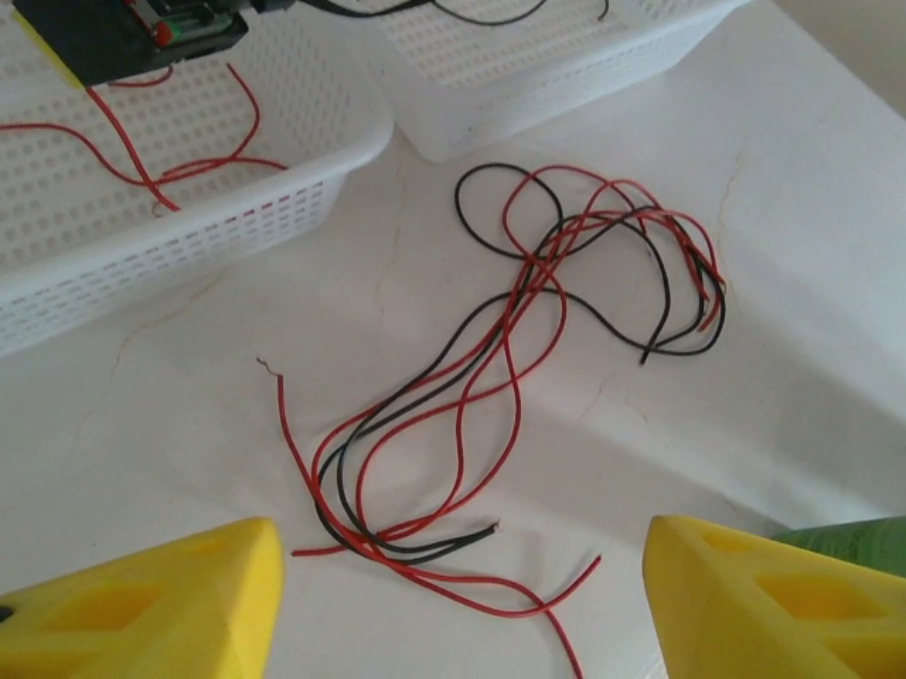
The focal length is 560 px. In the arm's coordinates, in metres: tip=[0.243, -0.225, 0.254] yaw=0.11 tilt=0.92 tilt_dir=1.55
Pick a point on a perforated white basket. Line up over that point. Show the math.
Perforated white basket: pixel (87, 246)
Going straight down, the gripper lands at: (390, 594)
Offset right in the image ≈ -0.148 m
Offset up in the image ≈ 0.137 m
Image right, in the arm's axes = (cos(yaw), sin(yaw)) = (cos(0.11), sin(0.11)) = (0.994, 0.110)
Image up, in the arm's axes = (-sin(yaw), cos(yaw)) = (-0.110, 0.994)
Move = offset right · image right + offset up · image up = -0.148 · (0.994, 0.110) + 0.137 · (-0.110, 0.994) = (-0.162, 0.120) m
Target = tip + move = (0.243, -0.225) + (-0.162, 0.120) = (0.081, -0.105) m
Length of the move = √((-0.162)² + 0.120²) = 0.202 m
Lined up before the move (within 0.02 m)? 0.202 ≥ 0.02, so no
